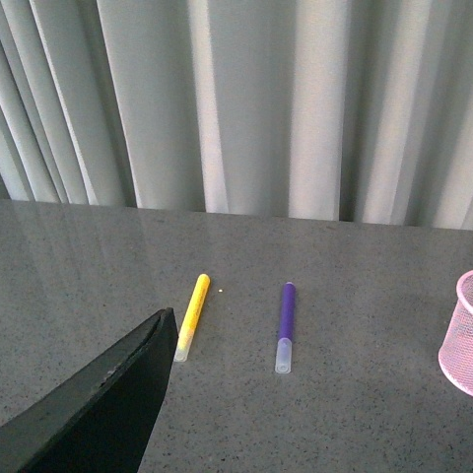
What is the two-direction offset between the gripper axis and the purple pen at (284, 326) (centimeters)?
2.1 cm to the left; 23.4 cm down
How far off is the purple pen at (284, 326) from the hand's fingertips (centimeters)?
about 35.0 cm
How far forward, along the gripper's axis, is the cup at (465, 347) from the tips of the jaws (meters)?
about 0.191 m
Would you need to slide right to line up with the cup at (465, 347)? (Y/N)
Y
